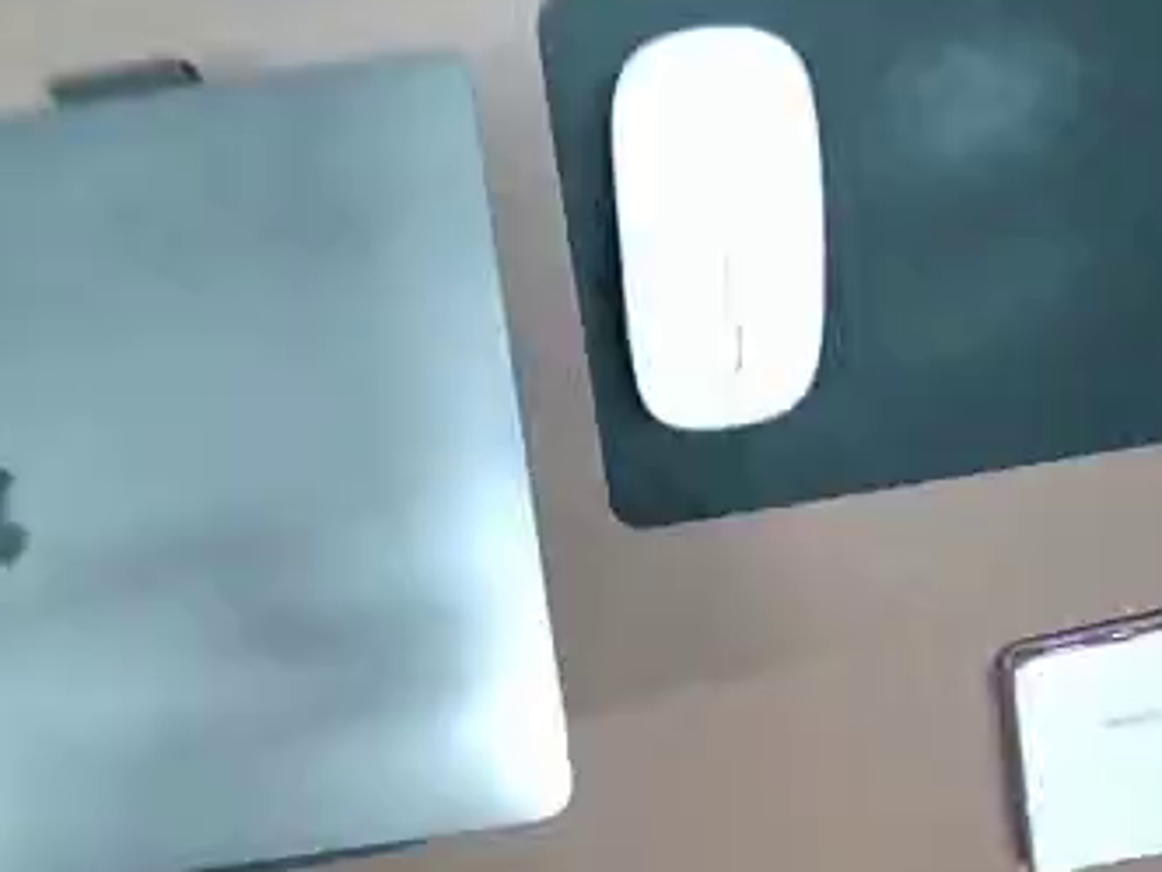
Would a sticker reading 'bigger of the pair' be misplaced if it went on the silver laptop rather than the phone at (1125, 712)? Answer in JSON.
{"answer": "no"}
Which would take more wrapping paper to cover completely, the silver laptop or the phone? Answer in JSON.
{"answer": "the silver laptop"}
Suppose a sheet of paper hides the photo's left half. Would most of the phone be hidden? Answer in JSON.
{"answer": "no"}
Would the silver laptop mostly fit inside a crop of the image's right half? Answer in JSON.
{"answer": "no"}
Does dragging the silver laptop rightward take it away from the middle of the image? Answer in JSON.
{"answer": "no"}
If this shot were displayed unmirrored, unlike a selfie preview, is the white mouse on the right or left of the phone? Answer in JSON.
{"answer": "left"}
